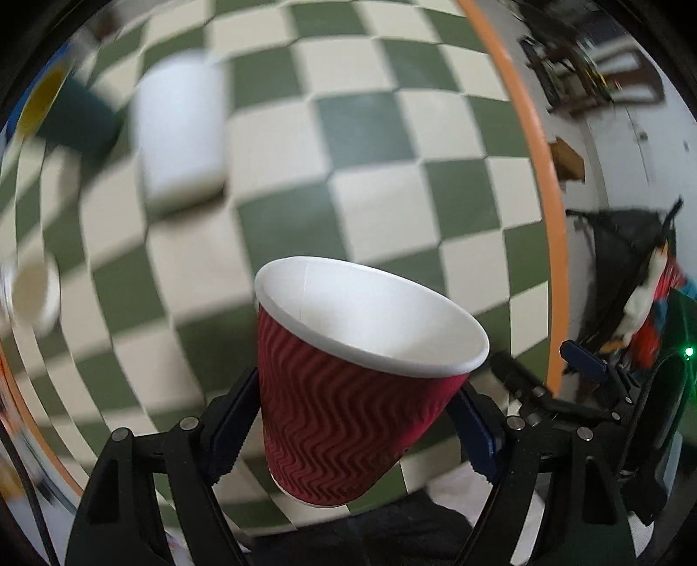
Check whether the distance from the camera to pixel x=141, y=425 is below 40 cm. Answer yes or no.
Yes
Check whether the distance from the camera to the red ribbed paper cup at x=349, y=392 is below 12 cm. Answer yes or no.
Yes
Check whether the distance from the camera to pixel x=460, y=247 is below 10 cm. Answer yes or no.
No
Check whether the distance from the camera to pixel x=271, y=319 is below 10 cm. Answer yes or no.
Yes
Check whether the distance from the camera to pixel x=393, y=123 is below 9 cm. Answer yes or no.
No
